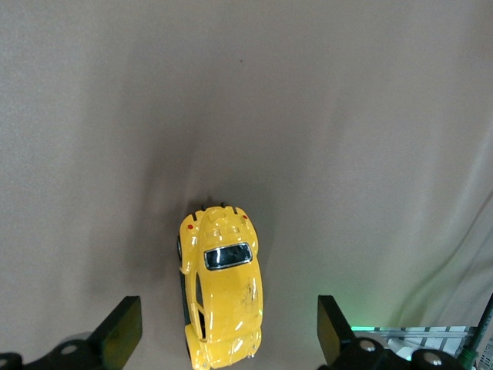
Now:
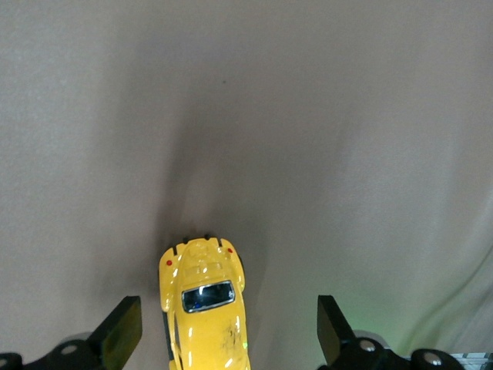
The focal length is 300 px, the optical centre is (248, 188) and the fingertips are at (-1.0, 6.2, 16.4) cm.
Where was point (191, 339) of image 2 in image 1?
[214, 295]
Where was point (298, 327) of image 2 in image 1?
[301, 297]
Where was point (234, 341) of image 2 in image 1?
[252, 298]
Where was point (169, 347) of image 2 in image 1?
[186, 311]
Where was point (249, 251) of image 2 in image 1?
[259, 222]
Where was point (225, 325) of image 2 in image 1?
[244, 282]
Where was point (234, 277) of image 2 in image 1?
[250, 241]
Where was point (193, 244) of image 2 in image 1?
[211, 211]
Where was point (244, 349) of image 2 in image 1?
[260, 306]
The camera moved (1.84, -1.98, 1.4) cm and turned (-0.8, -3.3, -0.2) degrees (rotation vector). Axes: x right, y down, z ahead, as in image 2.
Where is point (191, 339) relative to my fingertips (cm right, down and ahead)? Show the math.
In image 1: (214, 295)
Lens distortion: small
Without the rotation = (214, 295) rotated by (0.8, 3.3, 0.2) degrees = (231, 290)
Disparity in y = 290 - 339 = -49 px
Pixels from centre = 290 - 188 = 102 px
Depth = (focal length · move down - pixels from centre · move ahead) / disparity = (300 · (-1.98) - 102 · 1.4) / (-49) = (-594 - 142.8) / (-49) = -736.8 / (-49) = 15.0 cm
Right of the camera ≈ -2.9 cm
Down from the camera ≈ 7.7 cm
Offset = (right, down, depth) - fingertips = (-2.9, 7.7, 15.0) - (-1.0, 6.2, 16.4) = (-1.9, 1.5, -1.4) cm
Would the fingertips close on that exact spot? maybe
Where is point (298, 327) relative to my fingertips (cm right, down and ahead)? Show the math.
In image 1: (301, 297)
Lens distortion: small
Without the rotation = (301, 297) rotated by (0.8, 3.3, 0.2) degrees = (318, 294)
Disparity in y = 294 - 327 = -33 px
Pixels from centre = 294 - 188 = 106 px
Depth = (focal length · move down - pixels from centre · move ahead) / disparity = (300 · (-1.98) - 106 · 1.4) / (-33) = (-594 - 148.4) / (-33) = -742.4 / (-33) = 22.5 cm
Right of the camera = (x - centre x) · depth / focal length = (298 - 248) · 22.5 / 300 = 3.8 cm
Down from the camera = (y - centre y) · depth / focal length = (327 - 188) · 22.5 / 300 = 10.4 cm
Offset = (right, down, depth) - fingertips = (3.8, 10.4, 22.5) - (-1.0, 6.2, 16.4) = (4.8, 4.2, 6.1) cm
Would the fingertips close on that exact spot? no
